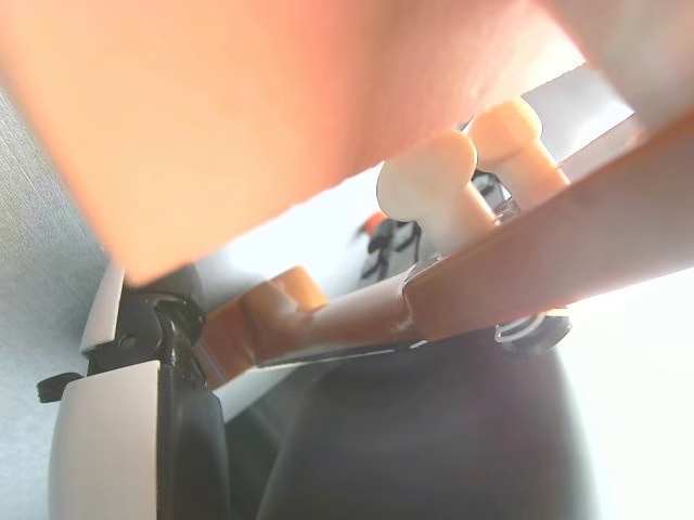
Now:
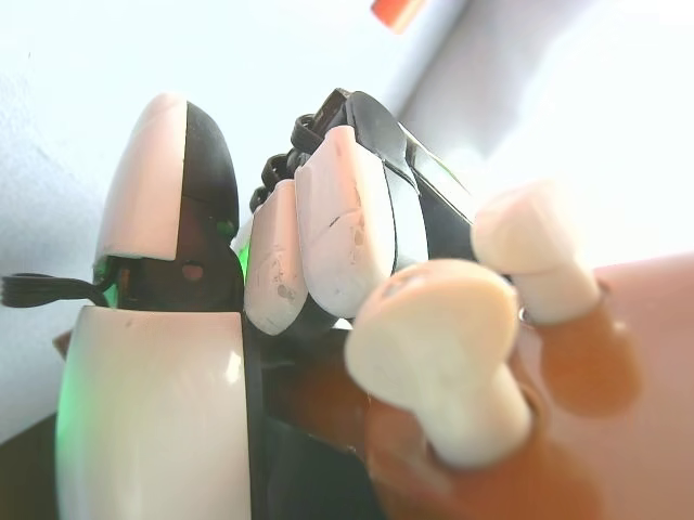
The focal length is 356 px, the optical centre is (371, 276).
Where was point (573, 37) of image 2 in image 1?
[594, 120]
